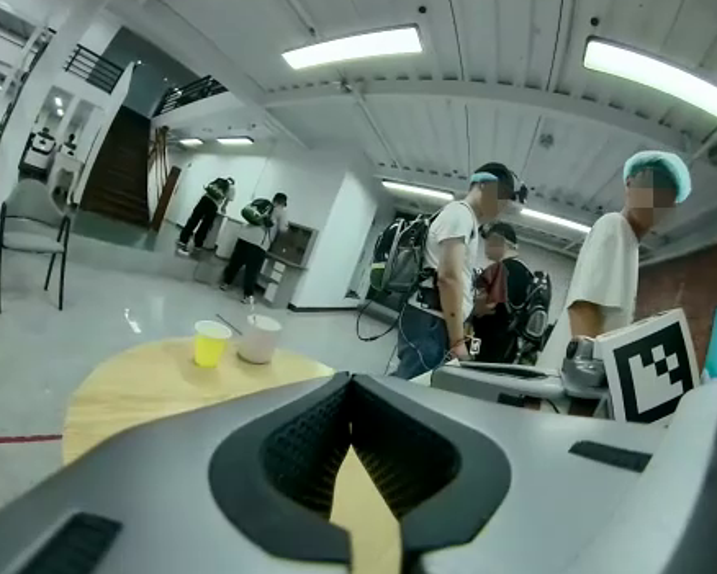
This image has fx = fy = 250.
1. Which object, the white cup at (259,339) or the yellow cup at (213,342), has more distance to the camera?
I think the white cup.
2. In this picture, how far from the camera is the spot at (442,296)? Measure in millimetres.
Depth: 1034 millimetres.
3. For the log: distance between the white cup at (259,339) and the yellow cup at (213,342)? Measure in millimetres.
Estimated: 118 millimetres.
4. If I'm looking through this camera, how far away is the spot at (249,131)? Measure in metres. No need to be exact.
Estimated at 4.32 metres.
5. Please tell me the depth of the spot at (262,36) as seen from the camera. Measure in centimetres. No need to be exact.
About 179 centimetres.
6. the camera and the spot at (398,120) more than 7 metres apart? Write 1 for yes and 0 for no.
0
